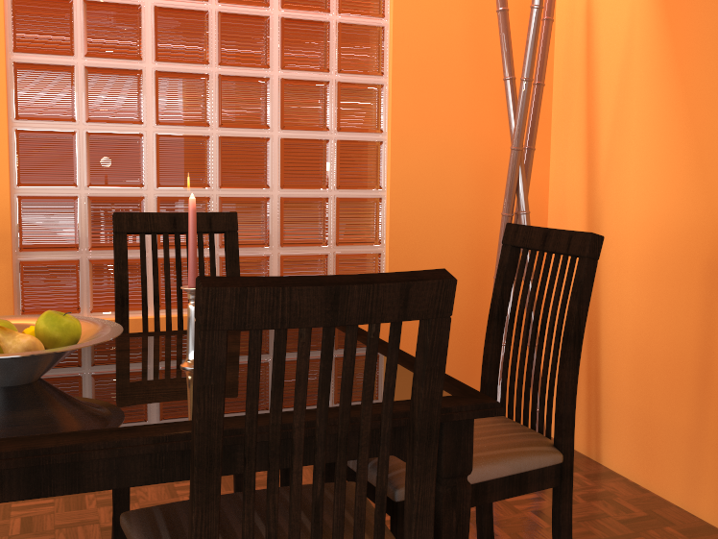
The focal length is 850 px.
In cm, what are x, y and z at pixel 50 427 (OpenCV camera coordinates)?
(-39, 20, 111)

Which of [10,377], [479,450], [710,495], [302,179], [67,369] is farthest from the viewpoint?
[302,179]

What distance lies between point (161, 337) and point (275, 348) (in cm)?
84

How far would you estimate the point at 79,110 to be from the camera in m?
2.37

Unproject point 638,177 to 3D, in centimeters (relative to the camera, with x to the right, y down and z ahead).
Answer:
(81, -27, 242)

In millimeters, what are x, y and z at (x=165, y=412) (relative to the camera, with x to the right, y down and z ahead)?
(-262, 194, 1176)

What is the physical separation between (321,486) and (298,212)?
171cm

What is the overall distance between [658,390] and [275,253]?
1194 millimetres

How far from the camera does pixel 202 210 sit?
2.51 m

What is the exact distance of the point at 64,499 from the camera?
7.77ft

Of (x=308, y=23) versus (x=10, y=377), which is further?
(x=308, y=23)

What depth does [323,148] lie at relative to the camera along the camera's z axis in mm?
2613

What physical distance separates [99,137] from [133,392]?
4.27 ft

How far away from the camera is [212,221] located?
2.02 meters

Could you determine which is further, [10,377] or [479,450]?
[479,450]

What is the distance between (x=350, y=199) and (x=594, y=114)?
0.81m

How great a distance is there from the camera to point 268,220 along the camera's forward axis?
258 centimetres

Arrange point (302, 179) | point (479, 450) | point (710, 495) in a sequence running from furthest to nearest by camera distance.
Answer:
point (302, 179) > point (710, 495) > point (479, 450)

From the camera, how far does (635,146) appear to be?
2.43 metres

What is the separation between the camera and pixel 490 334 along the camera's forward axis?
1.79 metres

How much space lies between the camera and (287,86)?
2553 mm

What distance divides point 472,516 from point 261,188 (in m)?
1.11

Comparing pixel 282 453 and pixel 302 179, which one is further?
pixel 302 179
